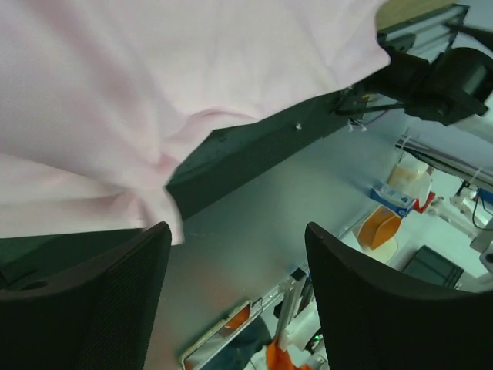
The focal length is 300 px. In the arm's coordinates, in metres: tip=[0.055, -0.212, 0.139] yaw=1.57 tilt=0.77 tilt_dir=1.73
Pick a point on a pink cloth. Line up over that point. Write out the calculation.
Pink cloth: at (115, 86)
Where the gripper would land: (125, 132)
Gap right in the picture ≈ 0.008 m (measured in the arm's xy plane; from this camera angle, the point appears left of the landing spot)
Gap up in the picture ≈ 0.026 m
Picture right, in the arm's axes = (cos(yaw), sin(yaw)) = (cos(1.57), sin(1.57)) = (0.001, 1.000)
Picture up, in the arm's axes = (-sin(yaw), cos(yaw)) = (-1.000, 0.001)
Move = gap right × picture right + gap up × picture up = 0.008 × (0.001, 1.000) + 0.026 × (-1.000, 0.001) = (-0.026, 0.008) m
Target = tip + move = (0.055, -0.212) + (-0.026, 0.008) = (0.029, -0.204) m
Distance to move = √((-0.026)² + 0.008²) = 0.027 m
Lined up before the move (within 0.02 m)? 0.027 ≥ 0.02, so no
